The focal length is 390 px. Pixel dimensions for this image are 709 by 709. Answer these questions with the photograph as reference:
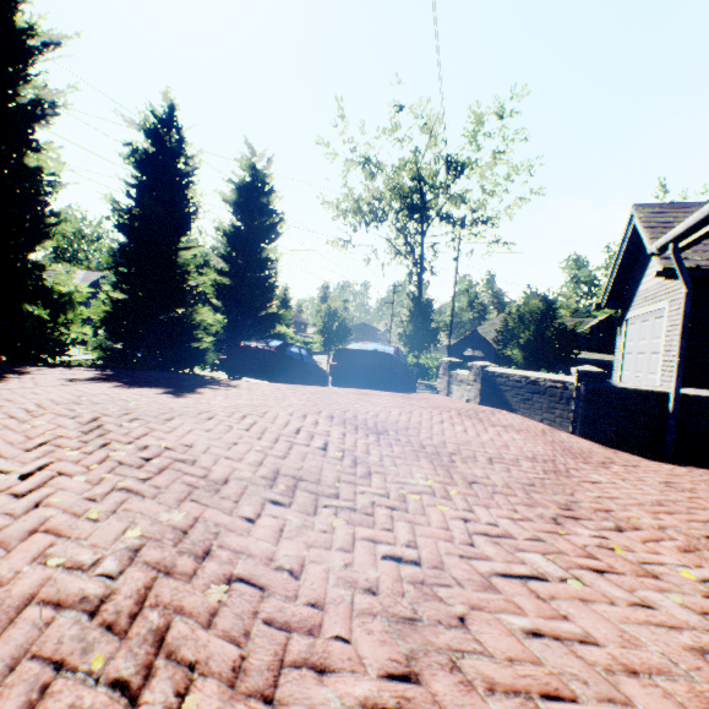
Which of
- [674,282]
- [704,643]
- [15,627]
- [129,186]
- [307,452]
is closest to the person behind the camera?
[15,627]

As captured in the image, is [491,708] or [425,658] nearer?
[491,708]

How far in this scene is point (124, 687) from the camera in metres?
1.42

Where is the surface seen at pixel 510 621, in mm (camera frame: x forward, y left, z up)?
(1936, -784, -1347)

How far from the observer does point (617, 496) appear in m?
3.86

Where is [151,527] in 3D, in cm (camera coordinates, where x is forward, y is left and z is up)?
(246, 126, -108)

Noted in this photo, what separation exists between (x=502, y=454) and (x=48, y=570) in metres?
4.41

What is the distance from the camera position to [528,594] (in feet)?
7.09

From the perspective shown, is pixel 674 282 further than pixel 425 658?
Yes

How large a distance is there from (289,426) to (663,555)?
3827mm

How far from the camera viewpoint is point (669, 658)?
1.78 meters

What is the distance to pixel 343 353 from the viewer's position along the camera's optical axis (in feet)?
34.8

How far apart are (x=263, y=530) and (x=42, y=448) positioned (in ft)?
7.78

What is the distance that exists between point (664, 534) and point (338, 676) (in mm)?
3011

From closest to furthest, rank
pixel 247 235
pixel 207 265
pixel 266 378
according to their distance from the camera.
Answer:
1. pixel 266 378
2. pixel 247 235
3. pixel 207 265

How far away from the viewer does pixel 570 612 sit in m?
2.04

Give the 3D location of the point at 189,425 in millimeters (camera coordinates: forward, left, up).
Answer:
(4629, 1928, -834)

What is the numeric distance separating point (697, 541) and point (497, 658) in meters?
2.47

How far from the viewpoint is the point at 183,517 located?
2.61m

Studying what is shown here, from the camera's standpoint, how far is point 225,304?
800 inches

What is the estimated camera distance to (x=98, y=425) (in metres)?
4.30

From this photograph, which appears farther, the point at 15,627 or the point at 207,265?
the point at 207,265

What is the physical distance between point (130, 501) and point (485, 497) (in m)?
2.84
